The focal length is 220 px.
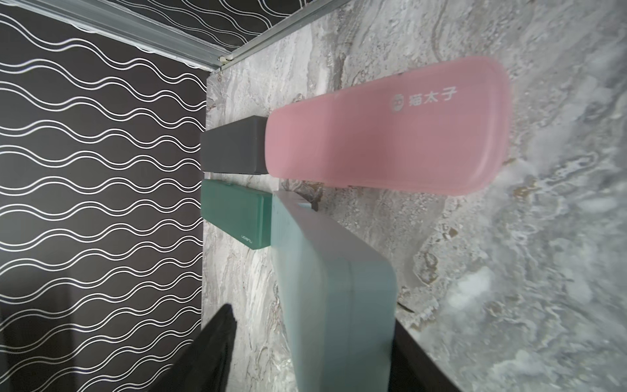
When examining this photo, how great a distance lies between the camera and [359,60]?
0.631 feet

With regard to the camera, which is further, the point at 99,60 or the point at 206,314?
the point at 206,314

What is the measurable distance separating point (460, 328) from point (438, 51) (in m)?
0.17

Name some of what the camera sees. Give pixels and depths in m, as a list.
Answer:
- pale blue pencil case [332, 288]: 0.063 m
- pink pencil case [390, 135]: 0.154 m

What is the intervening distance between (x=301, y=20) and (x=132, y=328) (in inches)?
24.19

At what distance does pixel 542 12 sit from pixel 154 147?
530mm

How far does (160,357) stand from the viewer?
20.03 inches

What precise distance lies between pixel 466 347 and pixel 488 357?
11mm

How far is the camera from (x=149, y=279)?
467 millimetres

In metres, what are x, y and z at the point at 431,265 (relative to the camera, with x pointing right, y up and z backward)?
(0.090, -0.048, -0.155)

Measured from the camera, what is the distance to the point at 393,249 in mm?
175

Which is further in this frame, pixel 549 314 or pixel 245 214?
pixel 245 214

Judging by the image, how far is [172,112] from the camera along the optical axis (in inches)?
17.55

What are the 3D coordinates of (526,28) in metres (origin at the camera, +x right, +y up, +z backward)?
(0.120, 0.082, -0.118)

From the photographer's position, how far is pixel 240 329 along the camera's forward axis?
14.49 inches

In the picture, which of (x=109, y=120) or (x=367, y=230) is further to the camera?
(x=109, y=120)

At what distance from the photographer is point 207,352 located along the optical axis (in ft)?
0.22

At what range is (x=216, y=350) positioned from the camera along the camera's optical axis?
0.237ft
